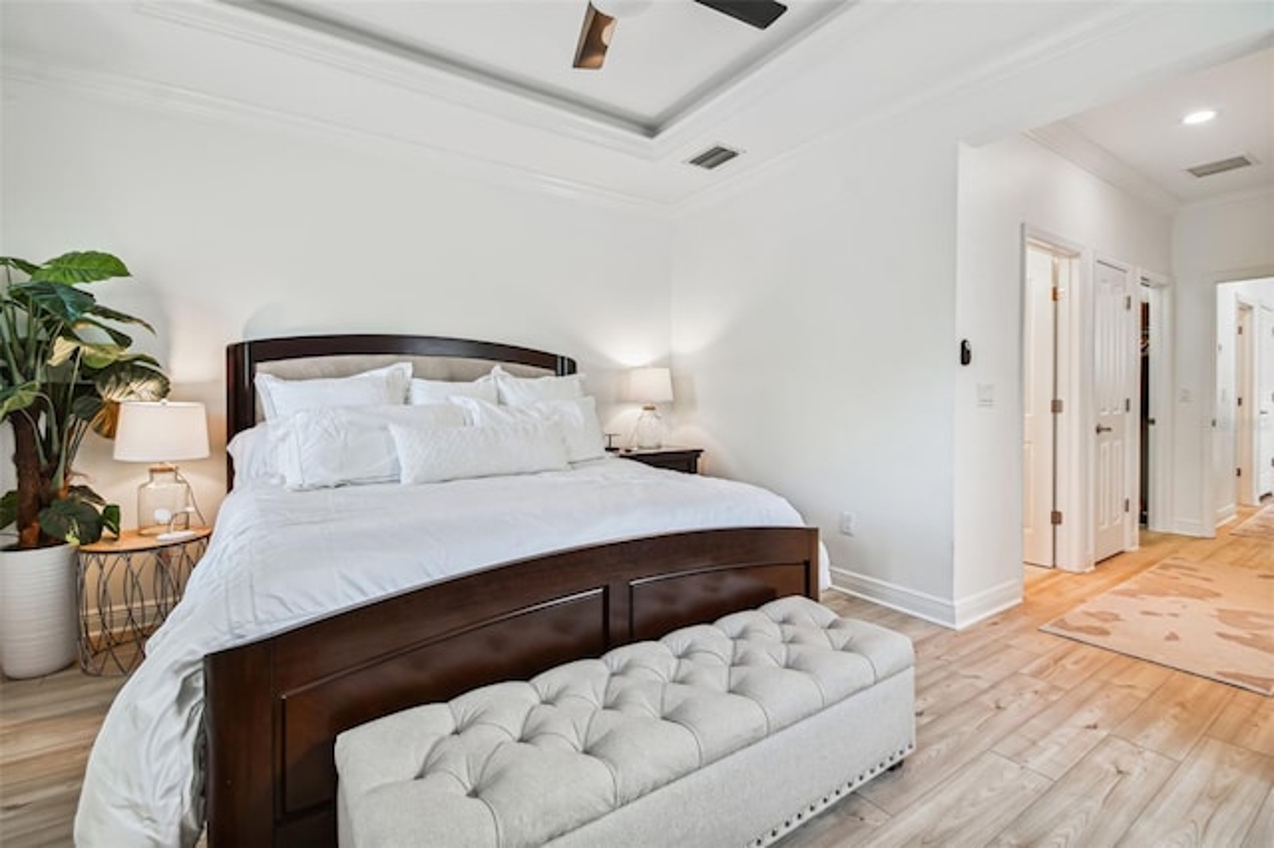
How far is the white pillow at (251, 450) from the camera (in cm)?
266.5
